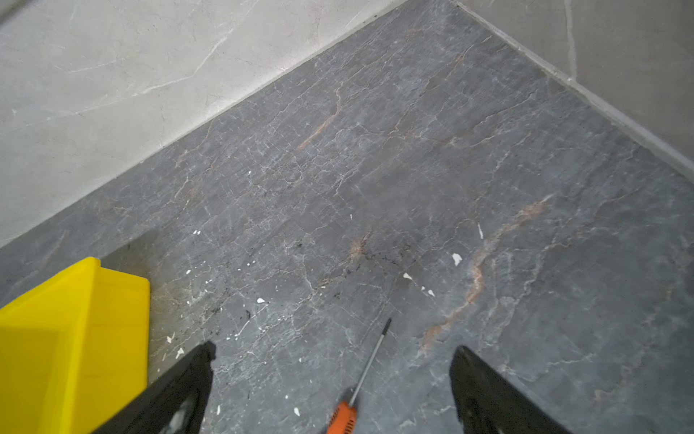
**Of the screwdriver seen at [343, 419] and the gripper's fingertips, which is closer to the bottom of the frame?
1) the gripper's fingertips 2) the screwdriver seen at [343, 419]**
2

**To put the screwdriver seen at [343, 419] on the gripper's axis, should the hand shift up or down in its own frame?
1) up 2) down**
2

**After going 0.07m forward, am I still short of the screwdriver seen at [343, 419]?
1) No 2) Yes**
1

